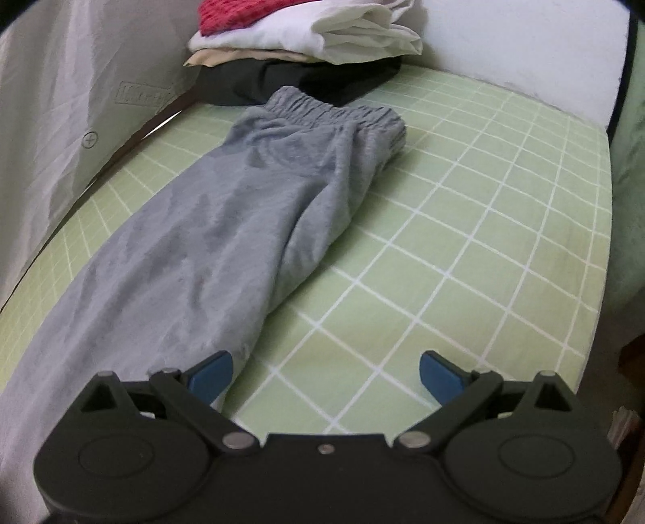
the green sheet located at (463,250) distance to camera	18.8 centimeters
point (380,194) to the green sheet located at (463,250) straight line	8.0 centimeters
point (196,40) vs point (279,181) farther	Point (196,40)
